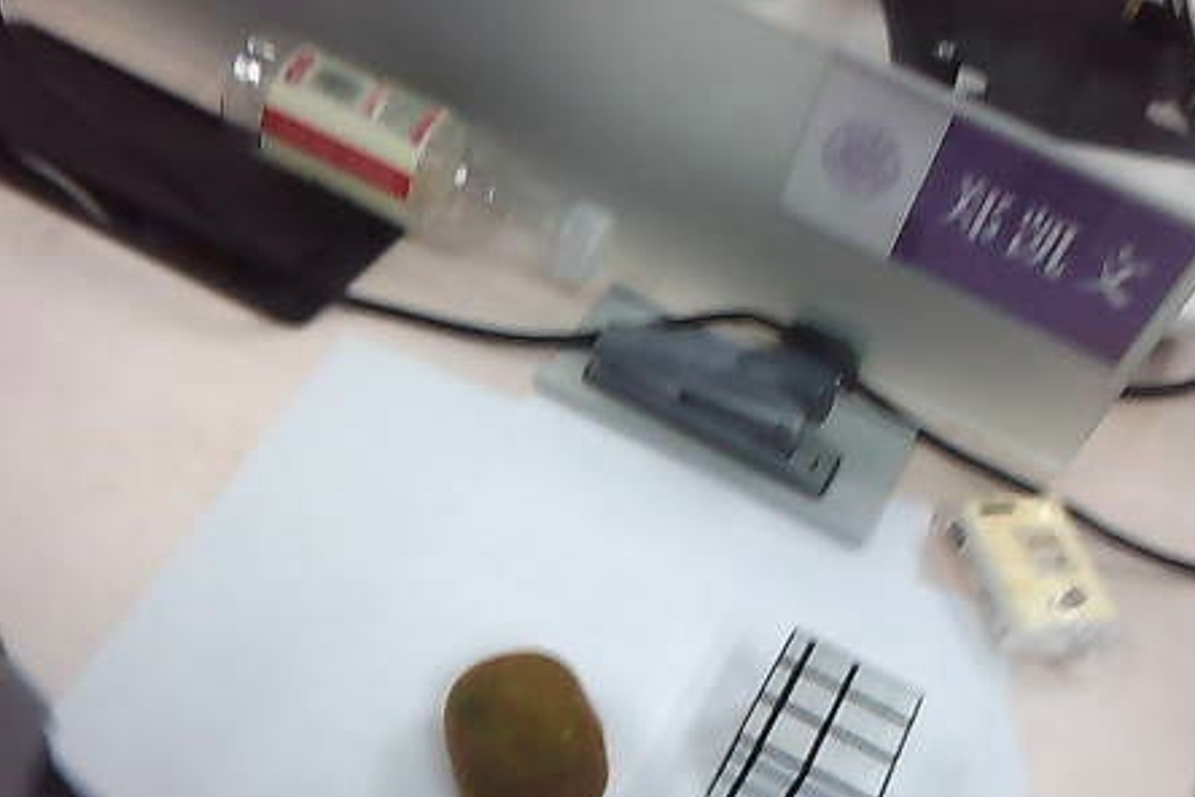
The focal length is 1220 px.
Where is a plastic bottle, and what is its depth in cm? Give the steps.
Location: (337, 122)
Edges: (232, 69), (601, 257)
Apparent size = sqrt((601 - 232)**2 + (257 - 69)**2) = 414 px
Actual size ~ 20.8 cm
Distance = focal length * actual size / apparent size = 1220 * 20.8 / 414 = 61.3 cm
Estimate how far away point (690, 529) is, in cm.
58.2
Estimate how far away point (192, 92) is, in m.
0.692
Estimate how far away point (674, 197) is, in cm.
63.2
